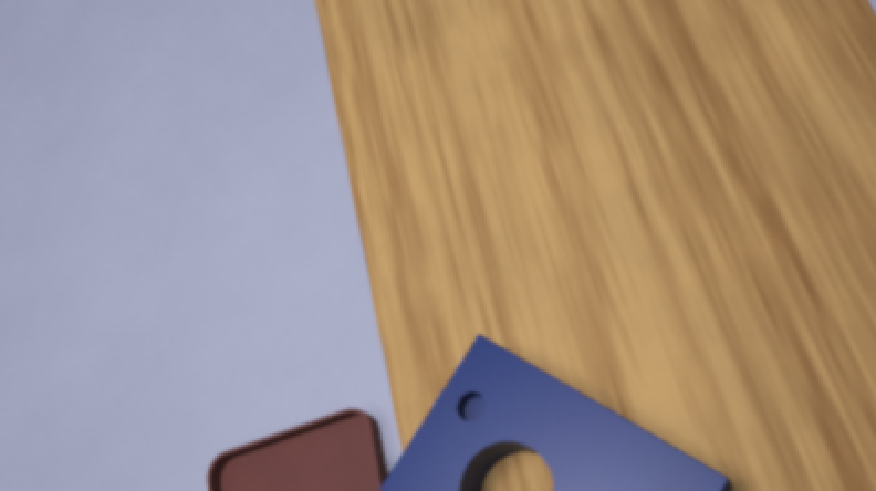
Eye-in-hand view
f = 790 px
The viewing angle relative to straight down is 34 degrees.
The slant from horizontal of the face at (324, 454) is 0 degrees.
